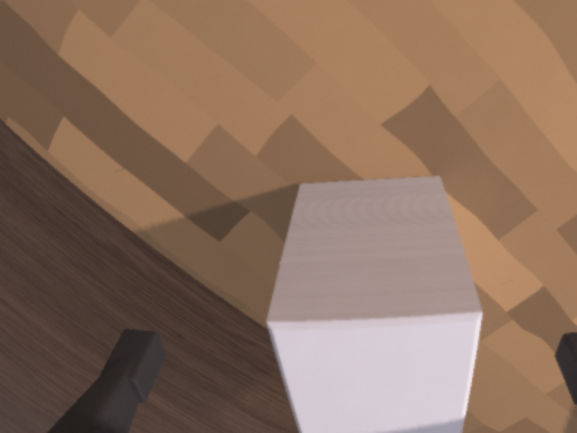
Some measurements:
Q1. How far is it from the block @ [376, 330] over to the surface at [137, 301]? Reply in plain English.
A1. In the real scene, the block @ [376, 330] and the surface at [137, 301] are separated by 51.2 inches, point to point.

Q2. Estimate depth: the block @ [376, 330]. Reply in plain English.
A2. Along the camera's viewing axis, the block @ [376, 330] is 3.2 inches out.

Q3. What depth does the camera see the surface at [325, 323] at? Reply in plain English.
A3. The distance from the camera to the surface at [325, 323] is 3.3 inches.

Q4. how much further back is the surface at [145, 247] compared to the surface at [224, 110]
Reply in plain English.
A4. The distance from the camera to the surface at [145, 247] exceeds that to the surface at [224, 110] by 40.8 inches.

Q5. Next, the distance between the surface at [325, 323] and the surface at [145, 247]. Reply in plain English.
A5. The distance from the surface at [325, 323] to the surface at [145, 247] is 45.2 inches.

